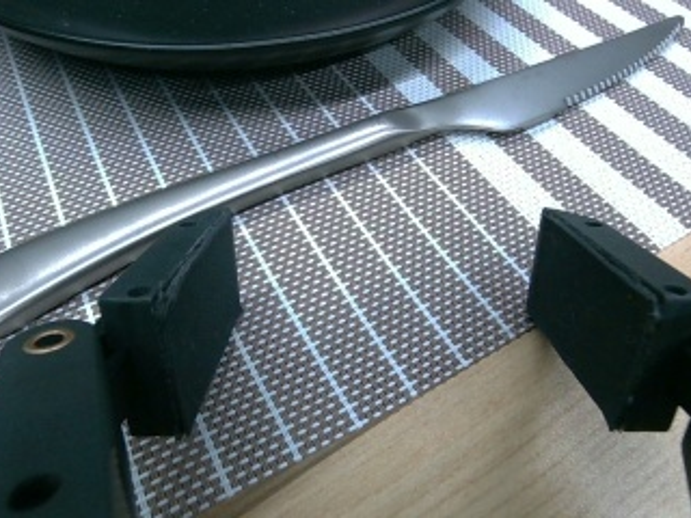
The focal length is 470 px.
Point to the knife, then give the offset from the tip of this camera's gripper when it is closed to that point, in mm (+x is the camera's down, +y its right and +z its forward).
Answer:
[331,147], offset (-25, -11, 18)

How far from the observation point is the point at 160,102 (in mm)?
143

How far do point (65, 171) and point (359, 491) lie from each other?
11.0 centimetres

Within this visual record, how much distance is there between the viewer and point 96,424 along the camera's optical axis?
0.052 metres

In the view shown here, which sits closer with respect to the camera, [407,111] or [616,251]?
[616,251]

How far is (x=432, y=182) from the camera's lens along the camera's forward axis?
0.125 m

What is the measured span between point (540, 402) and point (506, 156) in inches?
2.71

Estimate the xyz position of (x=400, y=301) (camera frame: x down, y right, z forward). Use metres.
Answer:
(0.009, 0.012, 0.105)

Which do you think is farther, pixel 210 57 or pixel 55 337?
pixel 210 57

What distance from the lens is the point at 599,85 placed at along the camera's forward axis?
5.70 inches

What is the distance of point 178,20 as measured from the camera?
0.497ft

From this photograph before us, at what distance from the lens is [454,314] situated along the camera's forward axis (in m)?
0.103

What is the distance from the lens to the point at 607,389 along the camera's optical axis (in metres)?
0.073

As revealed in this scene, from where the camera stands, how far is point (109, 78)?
0.149 meters

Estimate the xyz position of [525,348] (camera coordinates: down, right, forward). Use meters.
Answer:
(0.019, 0.039, 0.099)

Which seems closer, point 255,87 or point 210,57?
point 210,57

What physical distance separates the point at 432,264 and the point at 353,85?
7.0cm

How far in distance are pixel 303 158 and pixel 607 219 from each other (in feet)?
0.263
